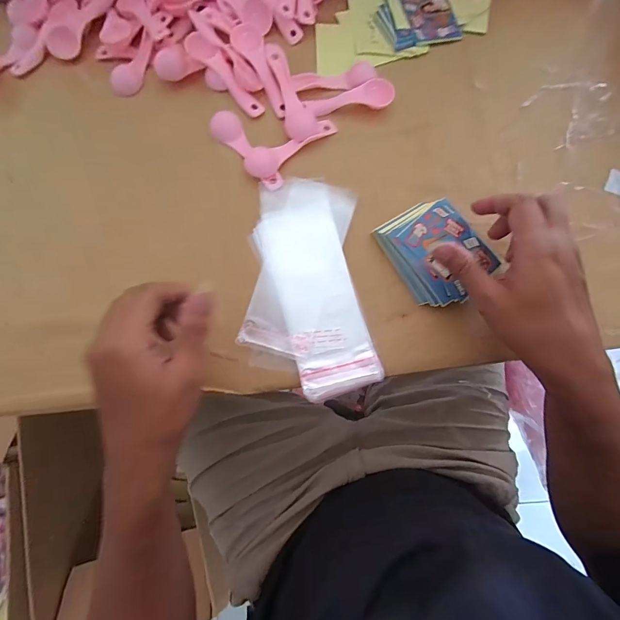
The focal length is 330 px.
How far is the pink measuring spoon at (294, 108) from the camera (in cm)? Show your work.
Edges: (276, 44), (301, 141)
True size across the view: about 11.2 cm
Apparent size = sqrt((301 - 276)^2 + (141 - 44)^2) = 100 px
Distance = focal length * true size / apparent size = 330 * 11.2 / 100 = 37.0 cm
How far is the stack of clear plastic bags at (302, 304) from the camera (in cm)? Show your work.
Edges: (285, 182), (322, 402)
True size across the view: about 22.4 cm
Apparent size = sqrt((322 - 285)^2 + (402 - 182)^2) = 223 px
Distance = focal length * true size / apparent size = 330 * 22.4 / 223 = 33.1 cm
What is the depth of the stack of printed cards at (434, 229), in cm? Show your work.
Edges: (408, 209), (466, 300)
True size across the view: about 10.9 cm
Apparent size = sqrt((466 - 408)^2 + (300 - 209)^2) = 108 px
Distance = focal length * true size / apparent size = 330 * 10.9 / 108 = 33.3 cm
